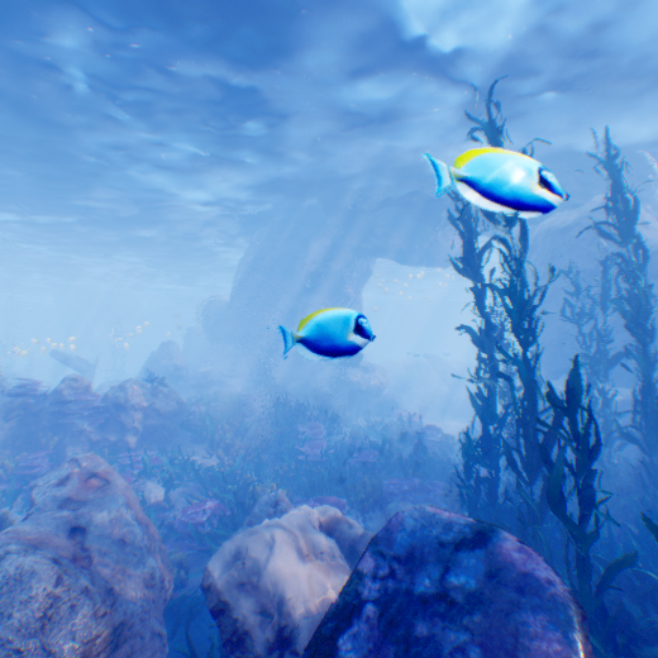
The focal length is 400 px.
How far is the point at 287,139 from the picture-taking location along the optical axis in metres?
16.0

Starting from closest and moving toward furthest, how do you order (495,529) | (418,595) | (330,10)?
(418,595) → (495,529) → (330,10)

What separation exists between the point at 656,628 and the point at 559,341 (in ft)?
44.0

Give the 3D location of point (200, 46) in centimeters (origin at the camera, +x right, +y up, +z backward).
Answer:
(-359, 791, -1082)

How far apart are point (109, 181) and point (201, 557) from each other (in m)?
18.2

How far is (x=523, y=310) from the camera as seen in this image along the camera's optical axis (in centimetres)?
641

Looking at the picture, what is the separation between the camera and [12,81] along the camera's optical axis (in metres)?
12.0

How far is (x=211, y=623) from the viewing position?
23.0 feet

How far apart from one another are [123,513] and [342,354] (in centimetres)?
601

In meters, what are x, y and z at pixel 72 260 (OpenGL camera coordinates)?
(-23.77, 6.46, -36.54)

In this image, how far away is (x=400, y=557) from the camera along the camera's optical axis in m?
3.83

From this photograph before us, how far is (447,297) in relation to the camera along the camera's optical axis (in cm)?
6837

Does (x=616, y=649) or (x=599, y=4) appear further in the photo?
(x=599, y=4)

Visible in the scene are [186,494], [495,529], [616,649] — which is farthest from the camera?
[186,494]

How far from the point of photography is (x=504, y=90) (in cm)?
1315

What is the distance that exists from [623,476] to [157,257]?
35687 millimetres

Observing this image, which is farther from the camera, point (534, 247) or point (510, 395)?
point (534, 247)

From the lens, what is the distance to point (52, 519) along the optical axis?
243 inches

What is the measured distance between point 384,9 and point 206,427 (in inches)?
522

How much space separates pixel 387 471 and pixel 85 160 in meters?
18.0

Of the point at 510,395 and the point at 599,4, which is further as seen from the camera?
the point at 599,4

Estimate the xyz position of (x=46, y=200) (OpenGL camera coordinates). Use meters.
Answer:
(-15.89, 7.25, -21.93)

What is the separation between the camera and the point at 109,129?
14906 mm
